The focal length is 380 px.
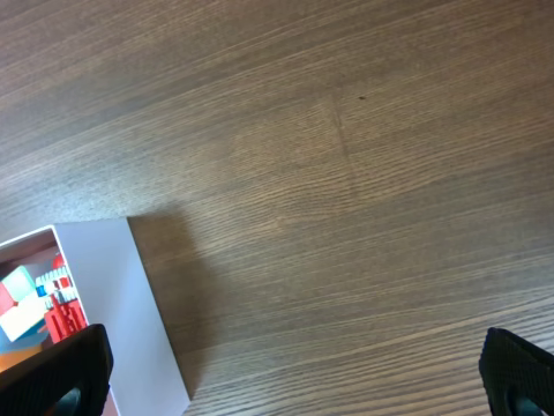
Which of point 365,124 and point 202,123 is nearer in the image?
point 365,124

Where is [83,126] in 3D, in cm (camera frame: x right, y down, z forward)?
(-18.8, -7.9, 37.4)

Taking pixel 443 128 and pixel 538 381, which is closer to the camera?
pixel 538 381

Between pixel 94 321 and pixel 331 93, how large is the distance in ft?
0.860

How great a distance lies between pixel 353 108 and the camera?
32.3 cm

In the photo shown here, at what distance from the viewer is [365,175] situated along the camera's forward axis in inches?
12.71

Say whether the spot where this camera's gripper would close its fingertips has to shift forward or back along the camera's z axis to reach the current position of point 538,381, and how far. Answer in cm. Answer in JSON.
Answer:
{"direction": "back", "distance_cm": 2.4}

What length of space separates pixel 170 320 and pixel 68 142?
201 millimetres

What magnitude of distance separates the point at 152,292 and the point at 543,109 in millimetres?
381

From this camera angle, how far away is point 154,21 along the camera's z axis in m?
0.357

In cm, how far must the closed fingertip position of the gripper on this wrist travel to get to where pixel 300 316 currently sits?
25.2

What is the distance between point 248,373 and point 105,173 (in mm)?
234

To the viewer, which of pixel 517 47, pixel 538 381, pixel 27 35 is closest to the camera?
pixel 538 381

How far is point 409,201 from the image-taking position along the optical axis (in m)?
0.316

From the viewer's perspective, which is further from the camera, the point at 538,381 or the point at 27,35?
the point at 27,35

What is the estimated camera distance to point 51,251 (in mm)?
383

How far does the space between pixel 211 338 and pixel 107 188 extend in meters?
0.174

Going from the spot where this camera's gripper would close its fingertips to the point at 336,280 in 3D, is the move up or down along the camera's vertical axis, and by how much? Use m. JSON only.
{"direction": "down", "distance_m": 0.029}

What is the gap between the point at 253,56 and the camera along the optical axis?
33.9 cm

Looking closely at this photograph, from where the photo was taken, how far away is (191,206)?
0.355 m

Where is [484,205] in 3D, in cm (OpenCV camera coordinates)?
(17.4, -0.3, 30.4)

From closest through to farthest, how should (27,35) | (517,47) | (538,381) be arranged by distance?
(538,381) → (517,47) → (27,35)

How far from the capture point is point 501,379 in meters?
0.083

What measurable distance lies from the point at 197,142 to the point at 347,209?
15.1 cm

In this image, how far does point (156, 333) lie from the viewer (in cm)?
34.9

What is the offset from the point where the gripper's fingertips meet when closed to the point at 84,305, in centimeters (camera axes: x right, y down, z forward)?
(-14.3, 3.5, 18.1)

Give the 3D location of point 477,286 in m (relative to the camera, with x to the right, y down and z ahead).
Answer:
(0.170, 0.066, 0.307)
